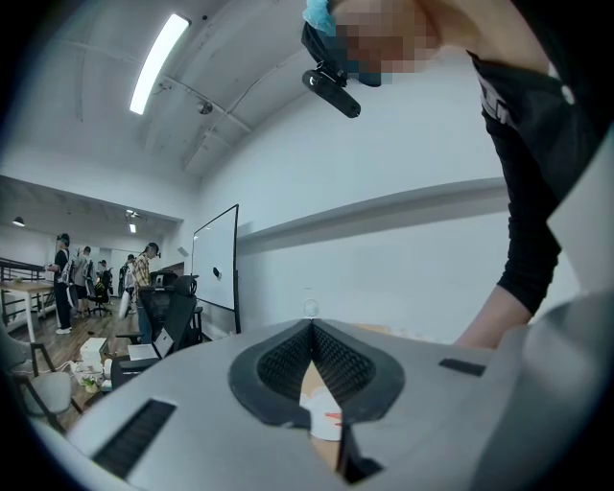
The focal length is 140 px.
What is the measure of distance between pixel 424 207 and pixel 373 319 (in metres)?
0.767

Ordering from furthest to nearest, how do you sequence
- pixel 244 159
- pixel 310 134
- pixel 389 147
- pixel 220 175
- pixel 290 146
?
pixel 220 175 > pixel 244 159 > pixel 290 146 > pixel 310 134 > pixel 389 147

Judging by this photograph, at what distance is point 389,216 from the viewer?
83.7 centimetres

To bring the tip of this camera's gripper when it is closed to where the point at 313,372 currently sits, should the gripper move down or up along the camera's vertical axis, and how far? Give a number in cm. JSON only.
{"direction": "down", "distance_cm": 39.1}

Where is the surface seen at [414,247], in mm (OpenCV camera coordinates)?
(629, 6, 743)

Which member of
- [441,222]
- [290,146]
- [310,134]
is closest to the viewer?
[441,222]

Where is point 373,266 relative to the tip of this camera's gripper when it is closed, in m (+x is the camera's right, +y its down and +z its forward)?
(0.401, 0.067, 0.748)

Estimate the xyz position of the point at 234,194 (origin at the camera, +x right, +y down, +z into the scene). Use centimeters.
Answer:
(-87.9, -63.1, 156.3)

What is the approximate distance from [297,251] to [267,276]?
41.9 centimetres

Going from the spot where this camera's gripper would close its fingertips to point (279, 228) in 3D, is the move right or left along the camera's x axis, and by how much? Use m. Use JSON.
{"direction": "left", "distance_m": 0.248}

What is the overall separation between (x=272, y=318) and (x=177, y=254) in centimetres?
324.3

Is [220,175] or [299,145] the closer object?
[299,145]

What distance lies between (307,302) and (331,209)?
1.881 ft

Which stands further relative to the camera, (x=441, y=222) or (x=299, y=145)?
(x=299, y=145)

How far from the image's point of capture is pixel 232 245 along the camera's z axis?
112.8 centimetres

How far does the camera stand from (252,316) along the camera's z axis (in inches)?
55.09

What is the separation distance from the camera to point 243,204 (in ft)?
4.660

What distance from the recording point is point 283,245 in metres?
1.255

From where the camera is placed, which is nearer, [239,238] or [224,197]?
[239,238]

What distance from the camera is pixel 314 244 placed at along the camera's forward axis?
3.600ft

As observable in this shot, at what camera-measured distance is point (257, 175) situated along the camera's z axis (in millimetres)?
1368

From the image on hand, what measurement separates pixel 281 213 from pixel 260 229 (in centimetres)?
25.6

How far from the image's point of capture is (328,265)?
1.018 meters

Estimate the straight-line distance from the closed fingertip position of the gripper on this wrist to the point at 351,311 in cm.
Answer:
91.8

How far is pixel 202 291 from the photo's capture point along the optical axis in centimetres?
141.1

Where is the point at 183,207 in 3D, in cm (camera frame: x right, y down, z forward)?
(-237.7, -75.2, 221.5)

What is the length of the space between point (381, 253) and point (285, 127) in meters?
1.550
